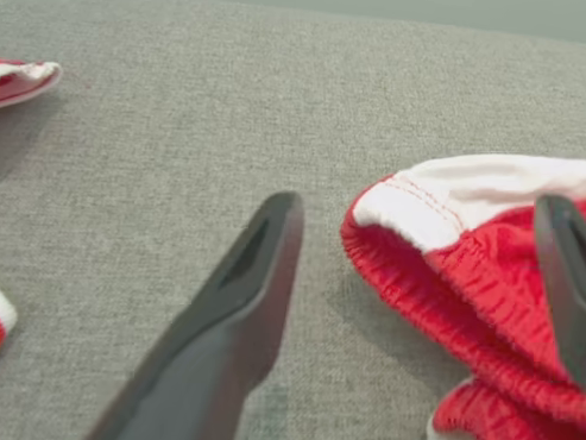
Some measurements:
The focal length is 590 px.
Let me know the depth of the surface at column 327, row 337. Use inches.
It's roughly 6.2 in from the lens.

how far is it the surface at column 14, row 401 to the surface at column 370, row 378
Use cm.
Best guess: 8.2 cm.

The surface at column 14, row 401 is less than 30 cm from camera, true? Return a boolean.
True

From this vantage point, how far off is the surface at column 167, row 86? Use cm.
23.3 cm, roughly.

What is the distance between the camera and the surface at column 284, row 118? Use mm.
The surface at column 284, row 118 sits about 222 mm away.

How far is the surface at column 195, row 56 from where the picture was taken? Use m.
Roughly 0.254 m.

